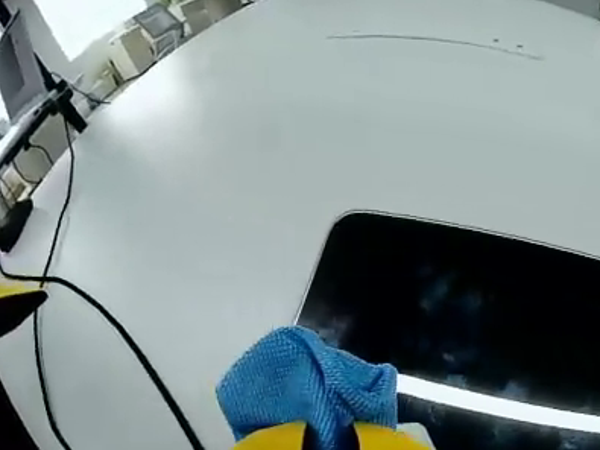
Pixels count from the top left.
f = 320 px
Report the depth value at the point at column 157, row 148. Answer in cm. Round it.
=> Somewhere near 33 centimeters.
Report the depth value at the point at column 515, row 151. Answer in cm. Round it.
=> Somewhere near 19 centimeters.
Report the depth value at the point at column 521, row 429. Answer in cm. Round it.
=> Somewhere near 9 centimeters.
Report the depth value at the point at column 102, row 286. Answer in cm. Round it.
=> Somewhere near 22 centimeters.
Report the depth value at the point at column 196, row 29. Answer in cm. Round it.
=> Somewhere near 276 centimeters.
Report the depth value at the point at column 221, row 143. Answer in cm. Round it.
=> Somewhere near 29 centimeters.
